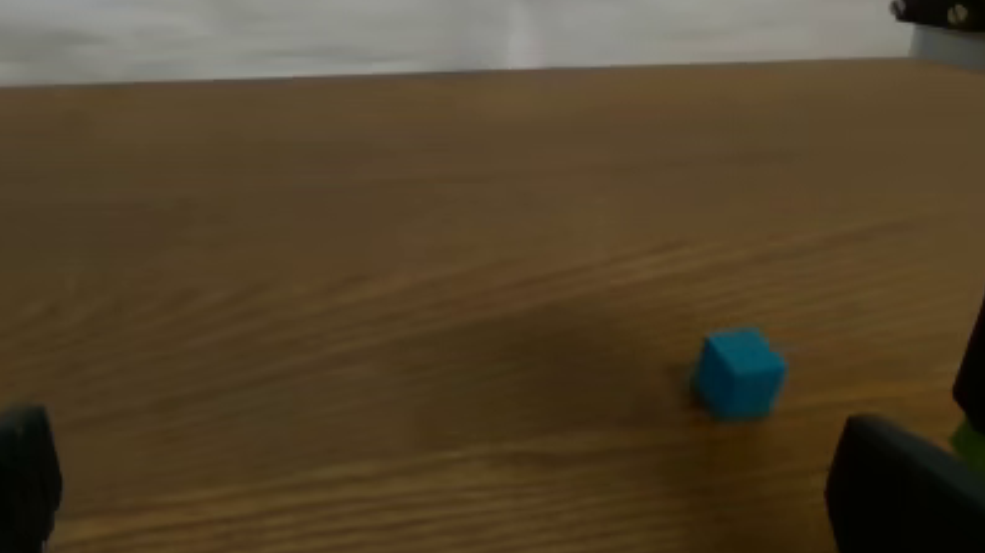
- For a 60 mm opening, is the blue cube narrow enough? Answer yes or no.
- yes
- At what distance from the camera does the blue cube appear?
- 337 mm
